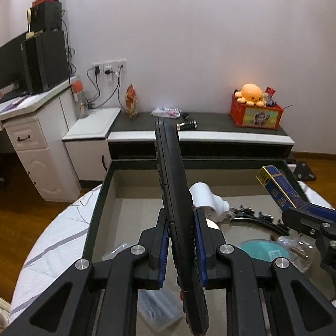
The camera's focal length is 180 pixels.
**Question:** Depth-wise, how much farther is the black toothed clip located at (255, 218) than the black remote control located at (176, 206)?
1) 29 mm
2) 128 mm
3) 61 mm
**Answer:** 2)

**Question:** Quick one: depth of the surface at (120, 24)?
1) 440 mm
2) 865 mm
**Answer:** 2)

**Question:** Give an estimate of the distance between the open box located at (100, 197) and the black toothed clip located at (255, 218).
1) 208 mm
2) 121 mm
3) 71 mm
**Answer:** 1)

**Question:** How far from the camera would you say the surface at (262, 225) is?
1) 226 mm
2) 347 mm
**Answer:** 1)

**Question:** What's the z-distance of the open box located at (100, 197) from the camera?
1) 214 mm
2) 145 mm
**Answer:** 1)

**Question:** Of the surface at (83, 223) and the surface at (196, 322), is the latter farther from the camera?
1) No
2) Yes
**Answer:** 1)

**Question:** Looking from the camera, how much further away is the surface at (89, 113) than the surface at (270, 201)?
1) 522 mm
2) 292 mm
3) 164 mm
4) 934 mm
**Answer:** 4)

